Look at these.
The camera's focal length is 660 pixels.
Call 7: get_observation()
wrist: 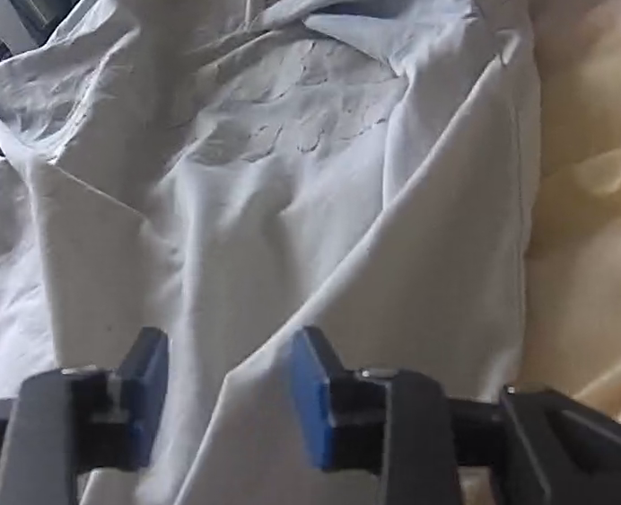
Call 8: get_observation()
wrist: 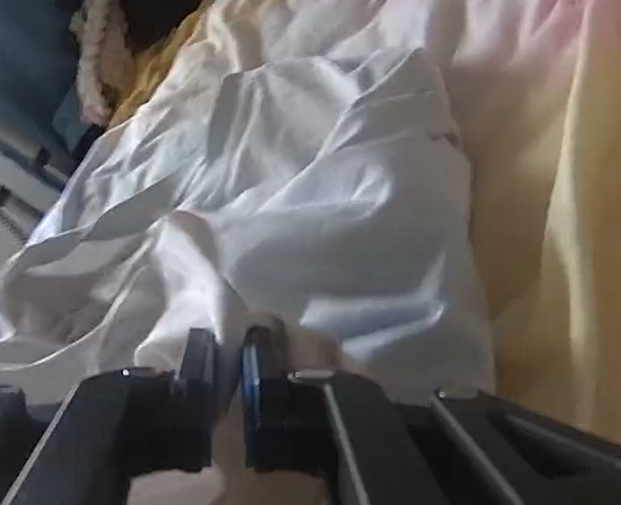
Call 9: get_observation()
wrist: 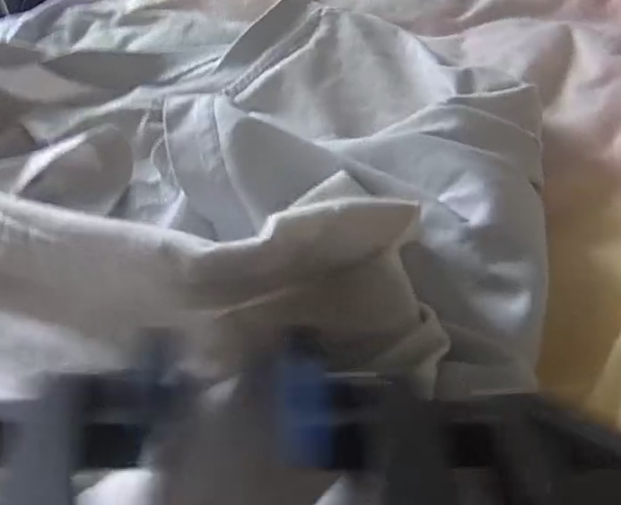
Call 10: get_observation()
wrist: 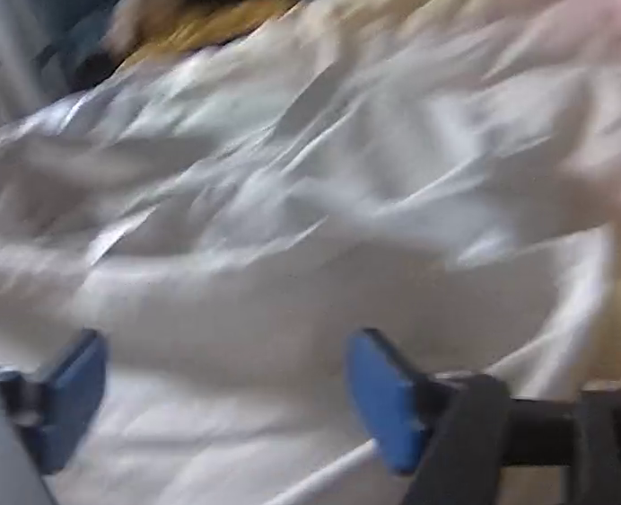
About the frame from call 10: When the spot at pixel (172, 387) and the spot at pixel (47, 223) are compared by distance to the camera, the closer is the spot at pixel (172, 387).
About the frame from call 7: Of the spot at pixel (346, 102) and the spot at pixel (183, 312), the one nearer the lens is the spot at pixel (183, 312).
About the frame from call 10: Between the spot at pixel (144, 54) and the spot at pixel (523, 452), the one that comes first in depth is the spot at pixel (523, 452).
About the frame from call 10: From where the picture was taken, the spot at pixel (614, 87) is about thirty-three centimetres away.
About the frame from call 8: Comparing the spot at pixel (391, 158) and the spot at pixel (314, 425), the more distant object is the spot at pixel (391, 158).
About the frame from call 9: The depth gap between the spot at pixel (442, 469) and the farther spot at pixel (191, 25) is thirty-three centimetres.
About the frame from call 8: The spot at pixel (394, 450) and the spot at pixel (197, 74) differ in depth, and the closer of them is the spot at pixel (394, 450).
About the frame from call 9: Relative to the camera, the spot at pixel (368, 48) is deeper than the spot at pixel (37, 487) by twenty-three centimetres.
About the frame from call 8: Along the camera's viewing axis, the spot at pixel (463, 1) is thirty-one centimetres out.
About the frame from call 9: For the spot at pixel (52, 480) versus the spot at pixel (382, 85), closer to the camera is the spot at pixel (52, 480).
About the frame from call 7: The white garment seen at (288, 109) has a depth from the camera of thirty-four centimetres.
